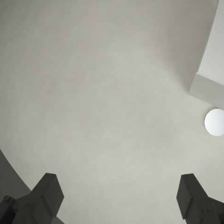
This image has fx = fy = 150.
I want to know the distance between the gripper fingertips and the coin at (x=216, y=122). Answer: 10.1 cm
